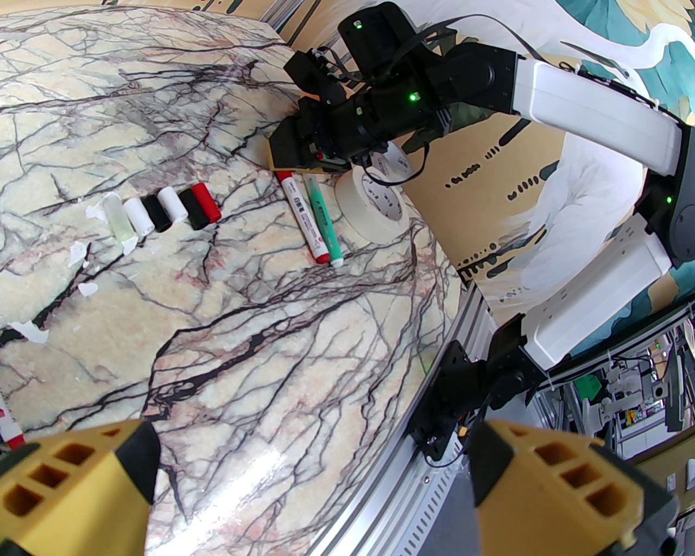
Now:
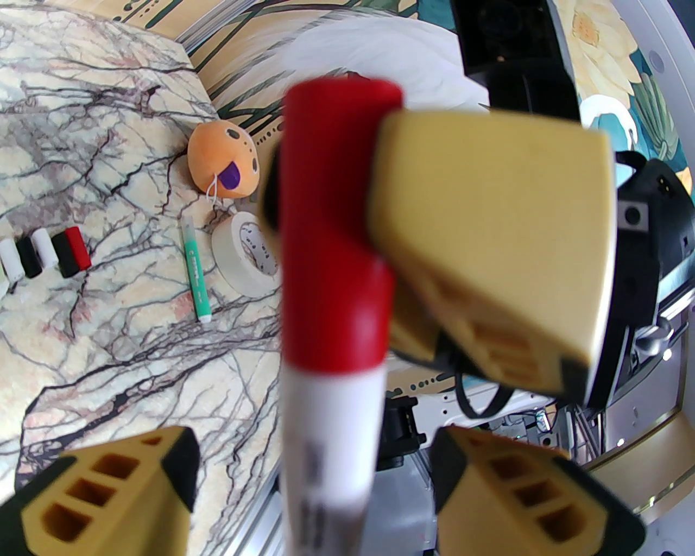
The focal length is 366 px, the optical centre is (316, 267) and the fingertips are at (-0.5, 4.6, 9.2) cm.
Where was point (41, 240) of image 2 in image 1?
[168, 197]
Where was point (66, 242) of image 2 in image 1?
[193, 198]
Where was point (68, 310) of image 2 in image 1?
[201, 259]
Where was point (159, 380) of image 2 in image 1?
[295, 321]
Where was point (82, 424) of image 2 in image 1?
[216, 365]
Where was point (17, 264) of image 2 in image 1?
[145, 219]
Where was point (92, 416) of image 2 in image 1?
[227, 356]
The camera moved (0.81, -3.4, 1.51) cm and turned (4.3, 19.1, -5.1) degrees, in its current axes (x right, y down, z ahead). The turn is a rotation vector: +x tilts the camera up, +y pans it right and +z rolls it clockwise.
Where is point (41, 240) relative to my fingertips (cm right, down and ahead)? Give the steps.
Same point in image 1: (168, 197)
Lens distortion: small
With the camera's turn undone = (168, 197) rotated by (-4.3, -19.1, 5.1) degrees = (8, 191)
Parallax in y = 191 − 240 = -49 px
Pixels from centre = 191 − 267 = -76 px
Depth = (focal length × move down − pixels from centre × move ahead) ÷ parallax = (366 × (-3.4) − (-76) × 1.51) ÷ (-49) = (-1244.4 − (-114.76)) ÷ (-49) = -1129.64 ÷ (-49) = 23.1 cm
Right of the camera ≈ -22.7 cm
Down from the camera ≈ -2.2 cm
From the fingertips = (right, down, depth) − fingertips = (-22.7, -2.2, 23.1) − (-0.5, 4.6, 9.2) = (-22.2, -6.8, 13.9) cm
Between the fingers? no
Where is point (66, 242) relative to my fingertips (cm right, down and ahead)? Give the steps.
Same point in image 1: (193, 198)
Lens distortion: small
With the camera's turn undone = (193, 198) rotated by (-4.3, -19.1, 5.1) degrees = (44, 197)
Parallax in y = 197 − 242 = -45 px
Pixels from centre = 197 − 267 = -70 px
Depth = (focal length × move down − pixels from centre × move ahead) ÷ parallax = (366 × (-3.4) − (-70) × 1.51) ÷ (-45) = (-1244.4 − (-105.7)) ÷ (-45) = -1138.7 ÷ (-45) = 25.3 cm
Right of the camera ≈ -21.4 cm
Down from the camera ≈ -2.0 cm
From the fingertips = (right, down, depth) − fingertips = (-21.4, -2.0, 25.3) − (-0.5, 4.6, 9.2) = (-20.9, -6.6, 16.1) cm
Between the fingers? no
